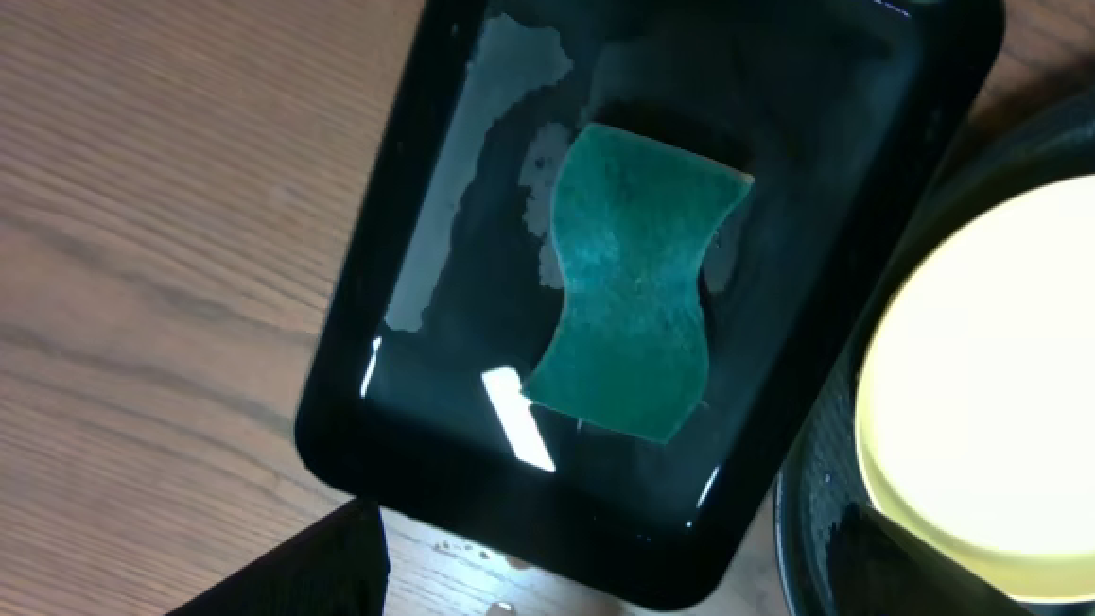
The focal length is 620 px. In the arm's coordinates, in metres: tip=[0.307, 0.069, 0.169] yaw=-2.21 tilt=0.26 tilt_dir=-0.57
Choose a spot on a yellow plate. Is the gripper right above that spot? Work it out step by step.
Yellow plate: pixel (1035, 382)
Going straight down, the gripper lands at: (614, 326)
Offset right in the picture ≈ 0.185 m
Offset up in the picture ≈ -0.028 m
Picture right, in the arm's axes = (cos(yaw), sin(yaw)) = (cos(-2.21), sin(-2.21)) = (-0.597, -0.803)
Picture up, in the arm's axes = (-sin(yaw), cos(yaw)) = (0.803, -0.597)
Move = offset right × picture right + offset up × picture up = 0.185 × (-0.597, -0.803) + (-0.028) × (0.803, -0.597) = (-0.133, -0.132) m
Target = tip + move = (0.307, 0.069) + (-0.133, -0.132) = (0.174, -0.063) m
Distance to move = √((-0.133)² + (-0.132)²) = 0.187 m
Lined up (within 0.02 m)? 0.187 ≥ 0.02, so no
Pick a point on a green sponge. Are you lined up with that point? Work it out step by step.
Green sponge: pixel (645, 195)
Going straight down, the gripper lands at: (614, 326)
Offset right in the picture ≈ 0.011 m
Offset up in the picture ≈ 0.051 m
Picture right, in the arm's axes = (cos(yaw), sin(yaw)) = (cos(-2.21), sin(-2.21)) = (-0.597, -0.803)
Picture up, in the arm's axes = (-sin(yaw), cos(yaw)) = (0.803, -0.597)
Move = offset right × picture right + offset up × picture up = 0.011 × (-0.597, -0.803) + 0.051 × (0.803, -0.597) = (0.034, -0.039) m
Target = tip + move = (0.307, 0.069) + (0.034, -0.039) = (0.341, 0.030) m
Distance to move = √(0.034² + (-0.039)²) = 0.052 m
Lined up (within 0.02 m)? 0.052 ≥ 0.02, so no
